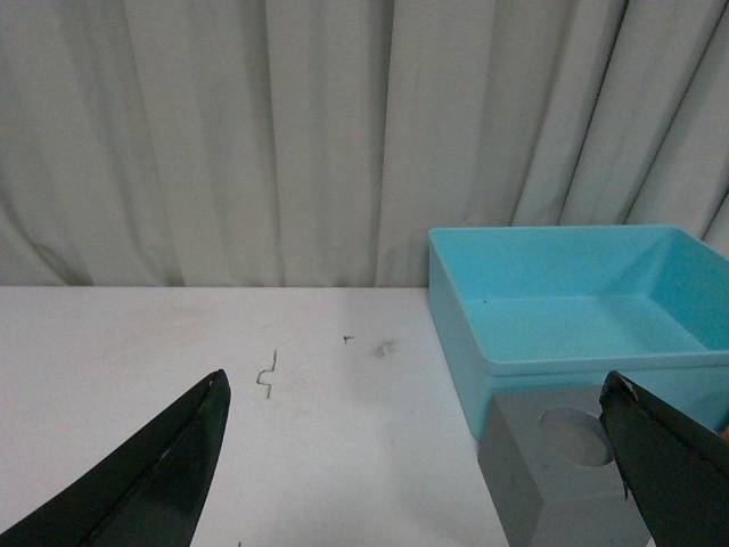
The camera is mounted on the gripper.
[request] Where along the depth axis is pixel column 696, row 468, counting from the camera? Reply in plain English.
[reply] The distance between the camera and pixel column 696, row 468 comes out to 7.4 cm.
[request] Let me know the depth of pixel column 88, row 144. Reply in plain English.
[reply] The picture puts pixel column 88, row 144 at a depth of 48.3 cm.
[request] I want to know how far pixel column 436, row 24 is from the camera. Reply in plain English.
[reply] Along the camera's viewing axis, pixel column 436, row 24 is 42.3 cm out.
